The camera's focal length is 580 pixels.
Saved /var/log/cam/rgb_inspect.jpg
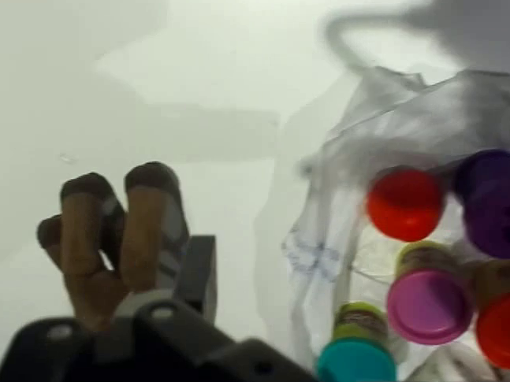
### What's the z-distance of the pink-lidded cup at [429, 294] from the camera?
336 millimeters

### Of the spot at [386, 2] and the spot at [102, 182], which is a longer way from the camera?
The spot at [102, 182]

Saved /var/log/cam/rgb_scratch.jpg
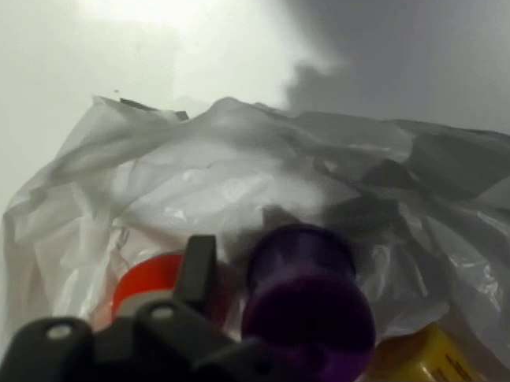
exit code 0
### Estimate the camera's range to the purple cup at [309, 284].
193 millimeters

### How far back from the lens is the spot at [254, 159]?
213 millimeters

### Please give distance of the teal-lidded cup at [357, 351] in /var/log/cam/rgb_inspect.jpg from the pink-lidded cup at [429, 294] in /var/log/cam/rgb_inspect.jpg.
63 millimeters

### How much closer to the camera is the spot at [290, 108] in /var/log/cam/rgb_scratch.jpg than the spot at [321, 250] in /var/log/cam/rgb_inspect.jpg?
125 millimeters

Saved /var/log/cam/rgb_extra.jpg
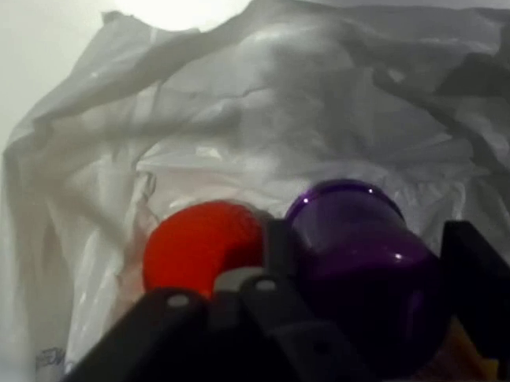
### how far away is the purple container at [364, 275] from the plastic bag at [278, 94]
66 millimeters

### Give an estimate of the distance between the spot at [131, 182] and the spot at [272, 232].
59 millimeters

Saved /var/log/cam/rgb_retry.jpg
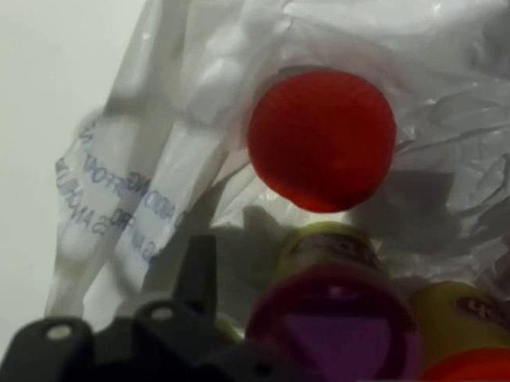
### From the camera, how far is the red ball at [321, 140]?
163 millimeters

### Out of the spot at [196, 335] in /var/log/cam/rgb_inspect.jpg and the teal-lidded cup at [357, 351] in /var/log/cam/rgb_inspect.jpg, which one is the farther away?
The teal-lidded cup at [357, 351] in /var/log/cam/rgb_inspect.jpg

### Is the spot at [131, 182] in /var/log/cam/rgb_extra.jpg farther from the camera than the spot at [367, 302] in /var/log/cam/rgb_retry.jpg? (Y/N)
Y

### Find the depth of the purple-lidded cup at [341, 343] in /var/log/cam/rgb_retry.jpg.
160 millimeters

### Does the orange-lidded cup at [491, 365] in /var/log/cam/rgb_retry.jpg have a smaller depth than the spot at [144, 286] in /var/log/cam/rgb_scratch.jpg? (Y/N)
Y

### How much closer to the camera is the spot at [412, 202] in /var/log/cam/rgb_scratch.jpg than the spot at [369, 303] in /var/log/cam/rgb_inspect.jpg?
194 millimeters

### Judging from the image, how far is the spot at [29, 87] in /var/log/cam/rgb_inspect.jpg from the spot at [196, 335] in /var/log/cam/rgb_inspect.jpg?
342 millimeters

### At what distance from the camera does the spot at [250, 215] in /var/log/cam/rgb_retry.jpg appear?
211 millimeters

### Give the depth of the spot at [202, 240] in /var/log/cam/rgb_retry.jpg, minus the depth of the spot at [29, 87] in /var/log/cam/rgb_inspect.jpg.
-252 millimeters

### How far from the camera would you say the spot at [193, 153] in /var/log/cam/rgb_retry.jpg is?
173 millimeters

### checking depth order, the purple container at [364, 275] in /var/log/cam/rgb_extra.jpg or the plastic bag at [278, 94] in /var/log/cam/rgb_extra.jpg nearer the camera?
The purple container

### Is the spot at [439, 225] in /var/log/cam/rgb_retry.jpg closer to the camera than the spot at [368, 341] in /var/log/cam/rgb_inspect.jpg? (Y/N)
Y

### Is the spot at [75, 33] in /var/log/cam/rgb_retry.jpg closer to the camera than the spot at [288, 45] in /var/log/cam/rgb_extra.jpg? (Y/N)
N

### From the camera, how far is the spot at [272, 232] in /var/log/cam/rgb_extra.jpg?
154 millimeters

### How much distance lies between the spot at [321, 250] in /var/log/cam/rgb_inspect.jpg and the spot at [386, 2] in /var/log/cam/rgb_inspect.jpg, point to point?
152 millimeters

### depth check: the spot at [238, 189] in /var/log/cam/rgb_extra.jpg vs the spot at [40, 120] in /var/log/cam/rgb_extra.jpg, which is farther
The spot at [238, 189] in /var/log/cam/rgb_extra.jpg

